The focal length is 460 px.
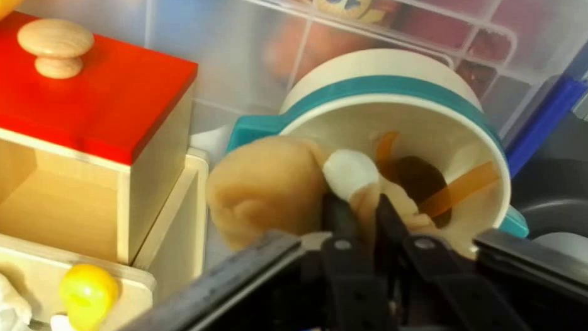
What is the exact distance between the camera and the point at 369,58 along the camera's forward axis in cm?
21.6

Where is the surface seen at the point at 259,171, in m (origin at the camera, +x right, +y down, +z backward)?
(-0.012, 0.002, -0.162)

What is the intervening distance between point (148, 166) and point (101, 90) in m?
0.043

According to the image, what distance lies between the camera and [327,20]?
0.808 ft

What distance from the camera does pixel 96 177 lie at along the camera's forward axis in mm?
325

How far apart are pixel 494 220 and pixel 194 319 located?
15.4 centimetres

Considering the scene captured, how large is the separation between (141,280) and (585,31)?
0.825ft

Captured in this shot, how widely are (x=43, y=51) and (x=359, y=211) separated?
0.518 feet

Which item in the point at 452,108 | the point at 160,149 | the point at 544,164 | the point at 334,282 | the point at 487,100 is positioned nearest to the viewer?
the point at 334,282

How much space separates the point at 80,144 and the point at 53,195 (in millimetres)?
140

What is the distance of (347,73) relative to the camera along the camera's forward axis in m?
0.212

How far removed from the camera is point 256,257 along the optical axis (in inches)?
4.68

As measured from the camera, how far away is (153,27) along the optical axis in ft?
0.857

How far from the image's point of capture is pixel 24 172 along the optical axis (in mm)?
310

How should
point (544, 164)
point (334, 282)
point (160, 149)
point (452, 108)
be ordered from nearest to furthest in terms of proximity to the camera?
point (334, 282), point (452, 108), point (160, 149), point (544, 164)

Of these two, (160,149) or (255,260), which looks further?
(160,149)

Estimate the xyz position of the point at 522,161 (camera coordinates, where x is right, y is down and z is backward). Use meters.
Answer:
(0.138, -0.002, -0.283)

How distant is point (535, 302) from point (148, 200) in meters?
0.189

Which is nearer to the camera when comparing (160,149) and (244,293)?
(244,293)

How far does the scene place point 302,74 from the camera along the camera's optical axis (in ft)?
0.877

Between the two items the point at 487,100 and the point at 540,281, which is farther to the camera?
the point at 487,100

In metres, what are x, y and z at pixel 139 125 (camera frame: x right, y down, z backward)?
(-0.071, -0.018, -0.210)

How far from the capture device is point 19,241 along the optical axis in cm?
23.4
